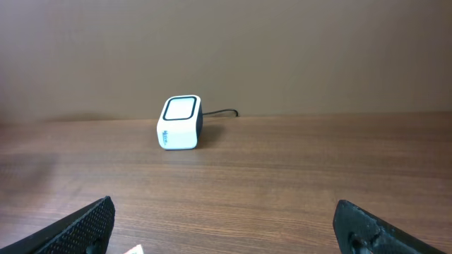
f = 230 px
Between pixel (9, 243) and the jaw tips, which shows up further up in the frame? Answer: the jaw tips
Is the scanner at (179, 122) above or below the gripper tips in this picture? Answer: above
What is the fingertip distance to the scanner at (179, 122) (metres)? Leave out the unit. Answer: 0.418
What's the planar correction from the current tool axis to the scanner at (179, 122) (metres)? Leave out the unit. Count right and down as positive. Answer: (-0.099, 0.129)
